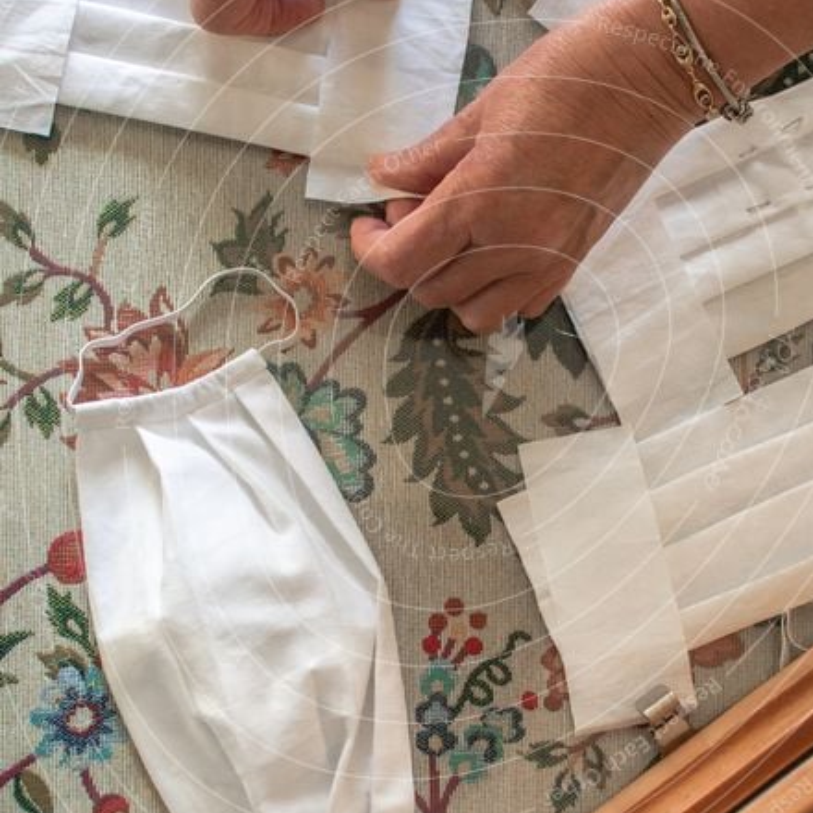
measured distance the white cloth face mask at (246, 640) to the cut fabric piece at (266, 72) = 8.1 inches.
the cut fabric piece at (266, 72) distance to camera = 30.3 inches.
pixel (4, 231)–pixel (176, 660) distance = 6.6 inches.
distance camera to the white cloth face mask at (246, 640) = 29.2 inches.
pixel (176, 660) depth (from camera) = 29.1 inches.
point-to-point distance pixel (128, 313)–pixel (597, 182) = 6.9 inches.
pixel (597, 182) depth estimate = 29.2 inches.
